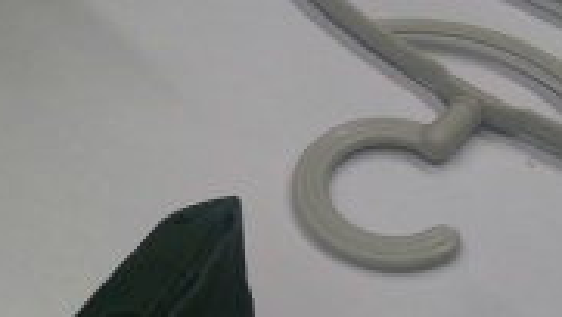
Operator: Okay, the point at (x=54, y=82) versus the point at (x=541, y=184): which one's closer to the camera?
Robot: The point at (x=541, y=184)
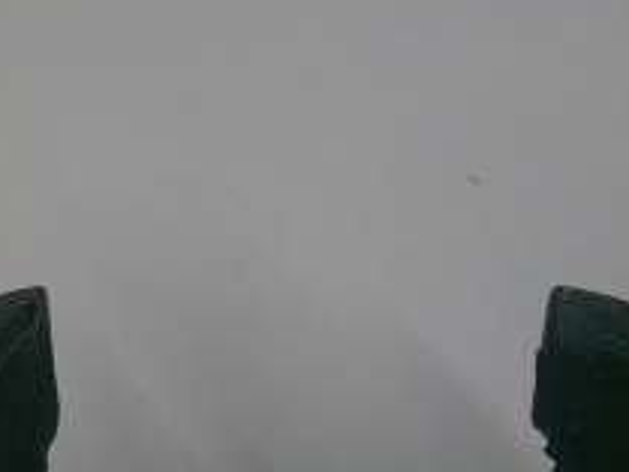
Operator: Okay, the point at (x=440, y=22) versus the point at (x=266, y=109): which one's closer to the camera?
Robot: The point at (x=266, y=109)
